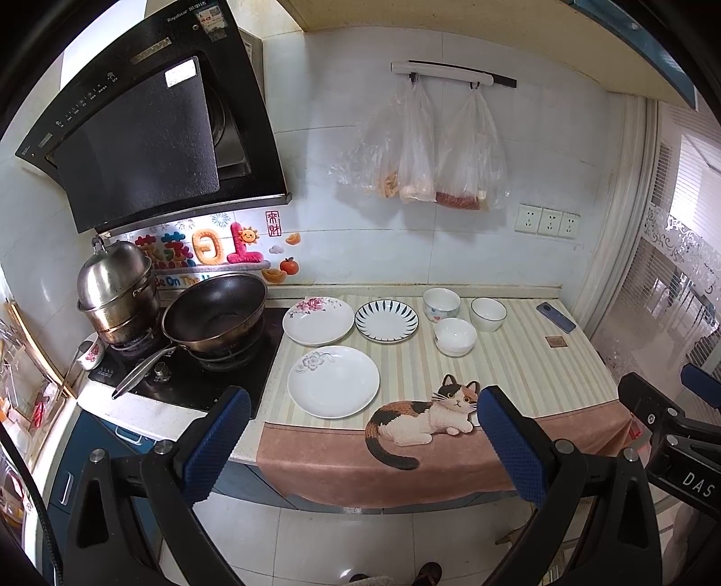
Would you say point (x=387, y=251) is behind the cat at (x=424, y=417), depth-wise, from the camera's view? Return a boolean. True
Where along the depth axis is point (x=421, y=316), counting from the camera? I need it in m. 0.808 metres
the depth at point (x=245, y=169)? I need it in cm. 56.6 centimetres
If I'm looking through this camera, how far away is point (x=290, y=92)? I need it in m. 0.518 metres
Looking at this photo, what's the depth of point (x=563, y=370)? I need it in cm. 60.2 centimetres
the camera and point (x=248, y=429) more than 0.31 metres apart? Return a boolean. True
